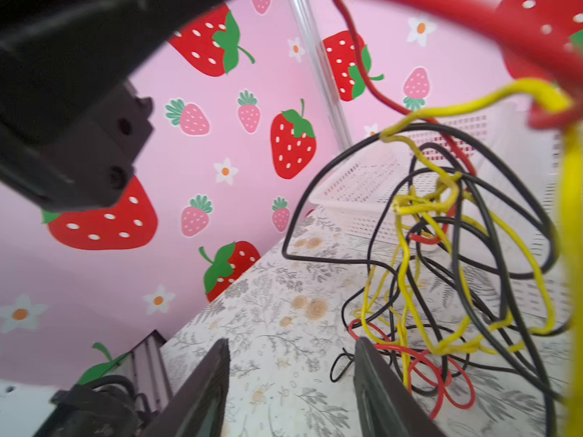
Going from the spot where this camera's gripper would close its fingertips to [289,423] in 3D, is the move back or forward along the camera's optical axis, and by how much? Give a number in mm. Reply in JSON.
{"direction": "forward", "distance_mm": 186}

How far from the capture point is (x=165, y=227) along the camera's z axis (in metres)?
0.541

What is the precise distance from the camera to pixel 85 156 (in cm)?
7.3

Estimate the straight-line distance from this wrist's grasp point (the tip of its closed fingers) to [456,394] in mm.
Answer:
238

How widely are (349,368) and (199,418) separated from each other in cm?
28.0

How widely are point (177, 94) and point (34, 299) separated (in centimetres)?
44.5

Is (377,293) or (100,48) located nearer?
(100,48)

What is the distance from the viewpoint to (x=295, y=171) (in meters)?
0.726

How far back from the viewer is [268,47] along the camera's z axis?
637 millimetres

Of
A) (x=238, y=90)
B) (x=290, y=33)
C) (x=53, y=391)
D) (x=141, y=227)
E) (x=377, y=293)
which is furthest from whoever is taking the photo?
(x=290, y=33)

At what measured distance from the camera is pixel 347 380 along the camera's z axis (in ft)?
0.950

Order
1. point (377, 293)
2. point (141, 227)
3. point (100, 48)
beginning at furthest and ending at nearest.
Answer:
1. point (141, 227)
2. point (377, 293)
3. point (100, 48)

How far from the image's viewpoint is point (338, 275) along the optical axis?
1.439 feet

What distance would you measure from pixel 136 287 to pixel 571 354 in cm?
65.1

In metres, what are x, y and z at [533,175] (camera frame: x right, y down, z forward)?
(0.393, -0.066, 0.394)

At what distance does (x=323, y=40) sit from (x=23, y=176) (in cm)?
79.6

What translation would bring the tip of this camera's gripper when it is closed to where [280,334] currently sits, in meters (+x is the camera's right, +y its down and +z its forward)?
(-0.017, 0.122, 0.295)

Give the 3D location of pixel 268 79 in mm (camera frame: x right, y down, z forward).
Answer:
(-61, -349, 646)

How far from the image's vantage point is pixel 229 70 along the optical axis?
58.4 centimetres

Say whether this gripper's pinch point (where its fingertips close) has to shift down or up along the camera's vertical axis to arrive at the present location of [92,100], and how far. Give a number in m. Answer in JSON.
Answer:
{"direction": "up", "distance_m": 0.073}

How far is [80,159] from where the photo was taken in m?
0.072

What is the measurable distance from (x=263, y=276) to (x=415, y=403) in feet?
1.607

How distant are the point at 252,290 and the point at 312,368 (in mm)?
229

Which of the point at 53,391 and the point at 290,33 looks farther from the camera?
the point at 290,33

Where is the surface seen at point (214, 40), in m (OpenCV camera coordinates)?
(-0.178, -0.386, 0.557)

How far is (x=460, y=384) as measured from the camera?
24.0cm

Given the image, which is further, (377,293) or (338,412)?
(377,293)
